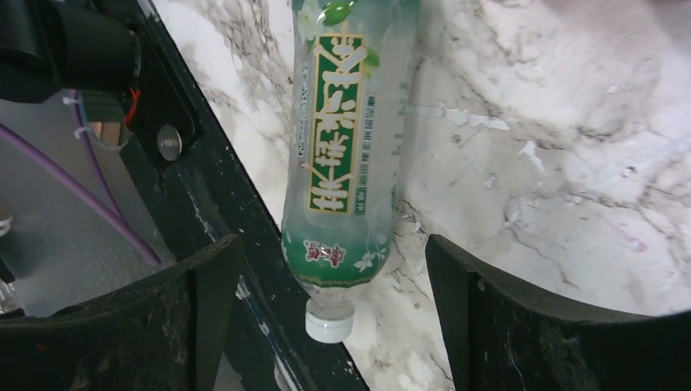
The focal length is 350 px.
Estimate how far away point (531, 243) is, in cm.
19.4
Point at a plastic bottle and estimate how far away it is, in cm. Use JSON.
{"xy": [354, 34], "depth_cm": 15.6}
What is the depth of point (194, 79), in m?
0.290
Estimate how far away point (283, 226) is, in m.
0.193
